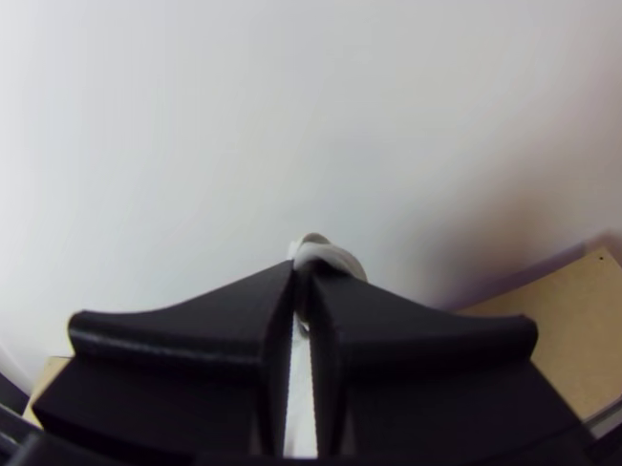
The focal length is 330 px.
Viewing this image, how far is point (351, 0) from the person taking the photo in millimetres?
238

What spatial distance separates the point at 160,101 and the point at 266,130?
114 mm

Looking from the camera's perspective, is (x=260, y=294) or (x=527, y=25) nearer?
(x=260, y=294)

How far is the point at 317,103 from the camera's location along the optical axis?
297 mm

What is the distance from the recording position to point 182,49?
0.259 metres

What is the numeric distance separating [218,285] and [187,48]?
302 millimetres

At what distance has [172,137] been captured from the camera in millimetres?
311

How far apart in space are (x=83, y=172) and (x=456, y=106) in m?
0.439

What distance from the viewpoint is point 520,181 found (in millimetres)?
353

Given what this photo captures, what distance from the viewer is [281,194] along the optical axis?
0.354 m

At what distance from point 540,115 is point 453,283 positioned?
26.1cm

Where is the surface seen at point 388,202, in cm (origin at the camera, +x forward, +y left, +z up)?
(36.5, -8.8, 3.3)

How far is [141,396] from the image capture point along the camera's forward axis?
35mm

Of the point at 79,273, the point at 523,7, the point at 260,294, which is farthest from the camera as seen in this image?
the point at 79,273

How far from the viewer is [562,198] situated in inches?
14.61

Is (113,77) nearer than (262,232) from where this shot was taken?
Yes

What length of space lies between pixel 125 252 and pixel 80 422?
43.8cm

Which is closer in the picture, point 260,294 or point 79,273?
point 260,294

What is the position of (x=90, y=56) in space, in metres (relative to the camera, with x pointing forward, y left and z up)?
(0.252, 0.236, 0.177)

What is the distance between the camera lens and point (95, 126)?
0.978ft

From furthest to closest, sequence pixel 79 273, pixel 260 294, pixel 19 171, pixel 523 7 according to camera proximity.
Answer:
pixel 79 273, pixel 19 171, pixel 523 7, pixel 260 294

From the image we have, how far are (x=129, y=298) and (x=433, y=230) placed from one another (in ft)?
1.497

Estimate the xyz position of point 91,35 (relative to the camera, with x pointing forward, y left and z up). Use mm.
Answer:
(238, 232, 196)
